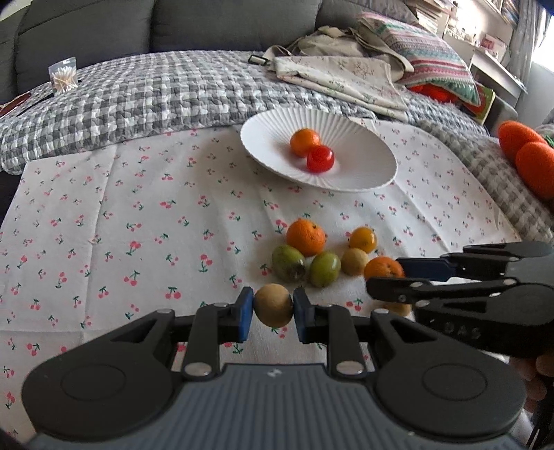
1. Width of the red tomato located at column 320, row 160 greater than 2.2 cm? Return a boolean.
true
2. Which is at a greater distance from the camera, the cherry-print cloth located at column 112, row 235 or the white ribbed plate located at column 364, row 166?
white ribbed plate
3. The striped pillow located at column 437, row 64 or the red tomato located at column 320, row 160: which one is nearer the camera?
red tomato
